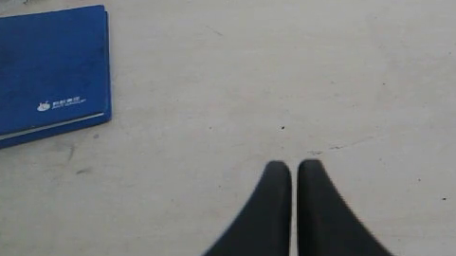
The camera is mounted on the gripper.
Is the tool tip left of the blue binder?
no

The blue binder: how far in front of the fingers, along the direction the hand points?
approx. 0.314 meters

